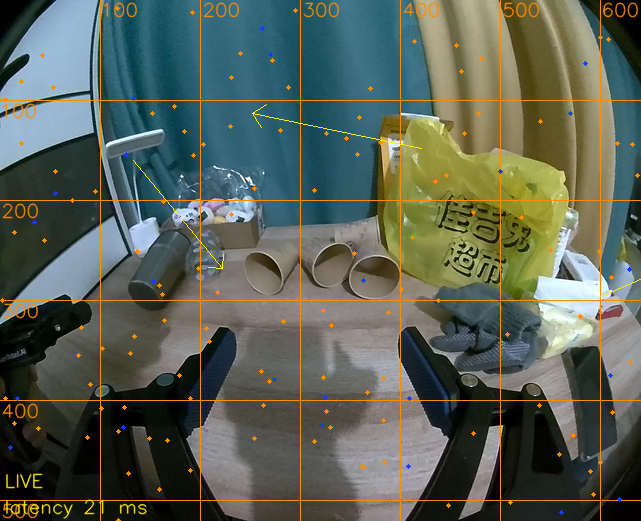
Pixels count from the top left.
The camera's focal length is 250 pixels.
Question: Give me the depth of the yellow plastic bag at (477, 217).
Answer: Roughly 31 centimetres

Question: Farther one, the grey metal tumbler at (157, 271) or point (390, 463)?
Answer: The grey metal tumbler at (157, 271)

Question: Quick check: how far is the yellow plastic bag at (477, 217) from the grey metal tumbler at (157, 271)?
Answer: Roughly 52 centimetres

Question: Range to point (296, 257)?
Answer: Roughly 43 centimetres

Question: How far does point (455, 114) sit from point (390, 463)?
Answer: Roughly 64 centimetres

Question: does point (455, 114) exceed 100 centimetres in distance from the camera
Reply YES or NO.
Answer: NO

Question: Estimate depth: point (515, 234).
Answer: Roughly 26 centimetres

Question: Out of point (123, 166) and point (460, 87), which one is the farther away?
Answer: Point (123, 166)

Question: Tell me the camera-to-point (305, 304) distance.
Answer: Roughly 36 centimetres

